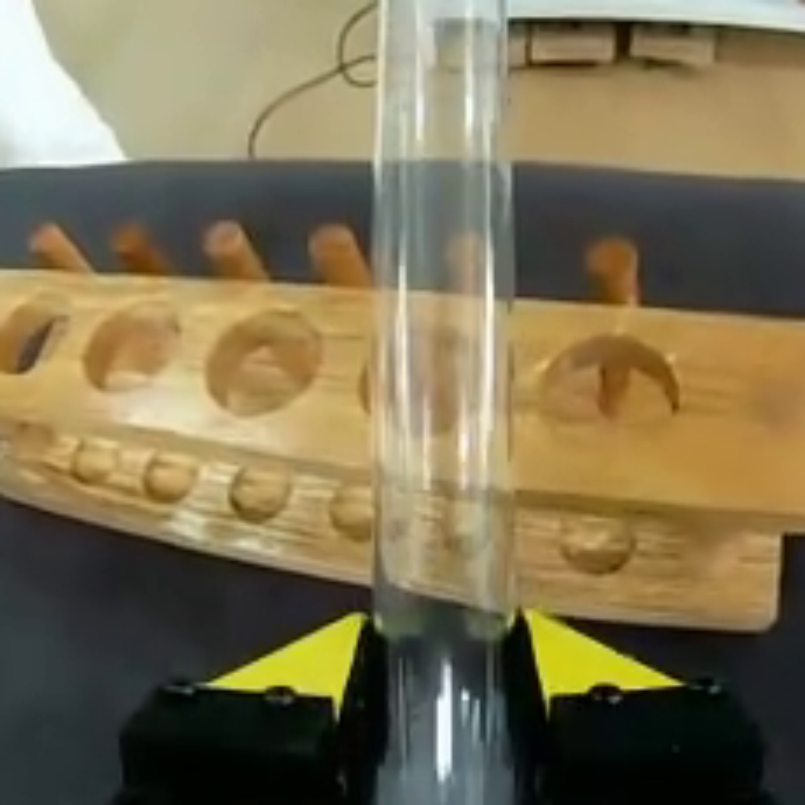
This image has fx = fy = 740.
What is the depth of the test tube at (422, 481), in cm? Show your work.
Real size ≈ 1.8 cm
Endpoints: (376, 481), (505, 481)
Apparent size = 505 - 376 = 129 px
Distance = focal length · real size / apparent size = 740 · 1.8 / 129 = 10.3 cm
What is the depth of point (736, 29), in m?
1.475
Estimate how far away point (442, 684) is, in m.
0.096
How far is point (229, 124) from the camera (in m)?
1.585
